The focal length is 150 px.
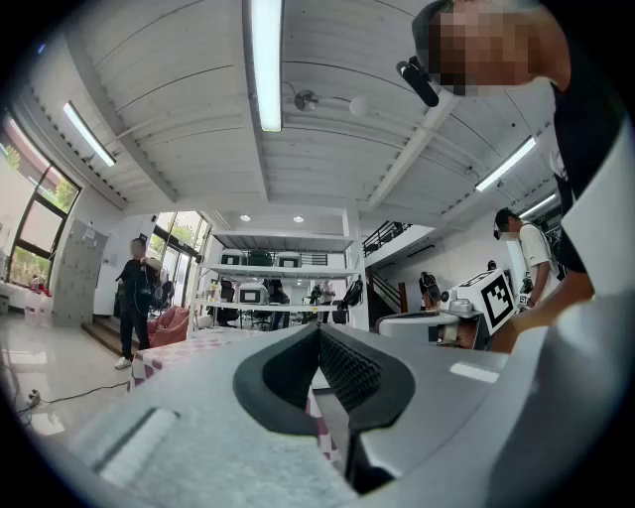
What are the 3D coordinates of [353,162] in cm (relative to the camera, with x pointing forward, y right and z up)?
(193.3, 53.9, 127.8)

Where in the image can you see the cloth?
(148, 359)

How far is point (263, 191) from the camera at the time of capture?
2237mm

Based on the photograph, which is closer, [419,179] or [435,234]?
[419,179]

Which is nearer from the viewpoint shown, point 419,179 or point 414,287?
point 419,179

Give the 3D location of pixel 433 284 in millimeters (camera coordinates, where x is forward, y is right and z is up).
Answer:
(3551, 3313, -954)

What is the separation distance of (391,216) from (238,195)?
9.792 feet

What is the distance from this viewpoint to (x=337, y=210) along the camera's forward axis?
2.67m

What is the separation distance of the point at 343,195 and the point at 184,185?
299.5cm

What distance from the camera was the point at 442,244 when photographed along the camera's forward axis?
3.82 metres

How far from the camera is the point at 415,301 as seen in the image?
15.050 ft

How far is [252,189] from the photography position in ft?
7.91

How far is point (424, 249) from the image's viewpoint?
443.0 cm

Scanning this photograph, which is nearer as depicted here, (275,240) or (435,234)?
(275,240)

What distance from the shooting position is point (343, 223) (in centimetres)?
266.7

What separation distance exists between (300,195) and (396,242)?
386.1 centimetres

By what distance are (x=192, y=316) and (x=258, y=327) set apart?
3.12 metres

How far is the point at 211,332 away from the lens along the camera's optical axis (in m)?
1.38
